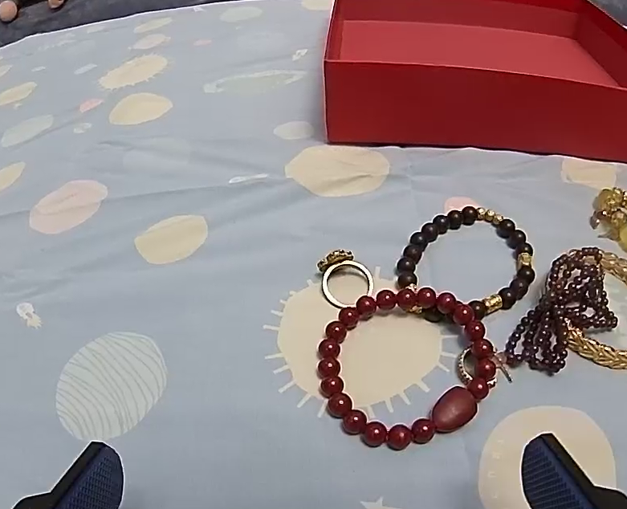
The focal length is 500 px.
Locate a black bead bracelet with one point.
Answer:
(466, 266)

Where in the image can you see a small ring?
[346,278]

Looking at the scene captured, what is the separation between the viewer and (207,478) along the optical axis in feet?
0.465

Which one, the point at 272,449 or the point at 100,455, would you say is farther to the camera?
the point at 272,449

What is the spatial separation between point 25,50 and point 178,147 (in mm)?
419

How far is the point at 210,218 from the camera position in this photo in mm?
233

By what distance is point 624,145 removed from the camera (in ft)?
0.804

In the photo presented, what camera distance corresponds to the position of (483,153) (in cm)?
26.0

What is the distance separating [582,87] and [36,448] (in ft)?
0.987

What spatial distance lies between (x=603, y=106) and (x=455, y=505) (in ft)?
0.725

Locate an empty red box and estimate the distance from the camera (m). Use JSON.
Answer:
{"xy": [510, 97], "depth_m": 0.238}

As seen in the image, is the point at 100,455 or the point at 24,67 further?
the point at 24,67

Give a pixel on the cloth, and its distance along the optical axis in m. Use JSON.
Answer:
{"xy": [77, 258], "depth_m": 0.220}

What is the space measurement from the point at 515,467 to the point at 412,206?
0.130m

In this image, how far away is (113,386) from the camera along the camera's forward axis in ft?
0.550

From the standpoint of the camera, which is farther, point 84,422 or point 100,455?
point 84,422

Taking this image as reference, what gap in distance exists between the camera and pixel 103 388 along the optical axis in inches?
6.57

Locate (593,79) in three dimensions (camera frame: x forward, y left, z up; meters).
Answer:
(0.341, -0.227, 0.148)

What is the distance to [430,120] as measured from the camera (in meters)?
0.255

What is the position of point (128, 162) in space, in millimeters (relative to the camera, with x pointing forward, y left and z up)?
(277, 110, 56)

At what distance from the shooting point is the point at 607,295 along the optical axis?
186 millimetres

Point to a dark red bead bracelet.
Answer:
(402,370)
